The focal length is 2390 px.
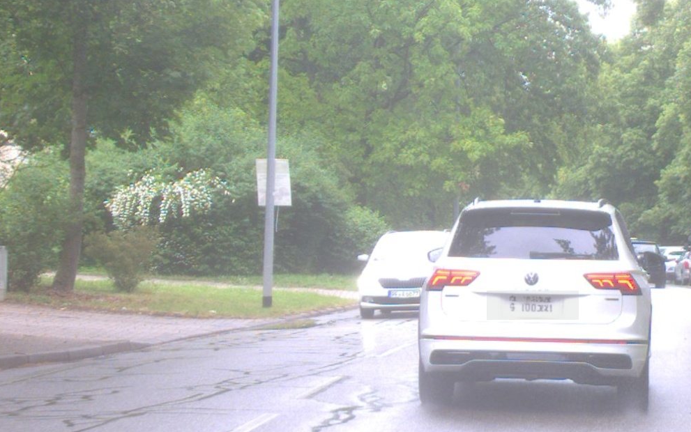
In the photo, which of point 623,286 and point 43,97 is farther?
point 43,97

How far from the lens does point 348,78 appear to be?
2880 inches

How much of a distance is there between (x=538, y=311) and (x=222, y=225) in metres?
40.2

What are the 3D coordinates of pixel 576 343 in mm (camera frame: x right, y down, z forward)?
(1693, 930, 17491)

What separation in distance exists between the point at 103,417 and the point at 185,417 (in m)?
0.58

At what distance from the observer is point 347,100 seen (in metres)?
71.8

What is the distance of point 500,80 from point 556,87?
5.71 meters

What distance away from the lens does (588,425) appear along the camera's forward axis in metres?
17.0

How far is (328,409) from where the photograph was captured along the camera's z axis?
18091 millimetres

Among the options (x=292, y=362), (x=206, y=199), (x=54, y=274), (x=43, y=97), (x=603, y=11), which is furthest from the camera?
(x=603, y=11)

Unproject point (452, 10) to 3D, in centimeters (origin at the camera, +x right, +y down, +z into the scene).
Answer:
(303, -578, 6758)

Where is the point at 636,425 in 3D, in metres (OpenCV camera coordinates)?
(2.10, 1.50, 17.17)

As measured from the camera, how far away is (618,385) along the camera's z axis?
18.1 m

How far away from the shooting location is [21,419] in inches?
680

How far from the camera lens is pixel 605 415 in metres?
17.5

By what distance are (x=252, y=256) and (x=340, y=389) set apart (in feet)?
126

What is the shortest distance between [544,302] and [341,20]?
2060 inches

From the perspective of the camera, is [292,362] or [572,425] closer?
[572,425]

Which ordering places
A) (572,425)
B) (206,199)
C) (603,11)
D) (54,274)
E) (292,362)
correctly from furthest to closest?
(603,11)
(206,199)
(54,274)
(292,362)
(572,425)

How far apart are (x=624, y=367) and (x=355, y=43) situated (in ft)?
190

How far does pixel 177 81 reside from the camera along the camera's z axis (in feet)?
133

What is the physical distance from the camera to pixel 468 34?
252 ft

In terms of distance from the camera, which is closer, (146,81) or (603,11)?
(146,81)
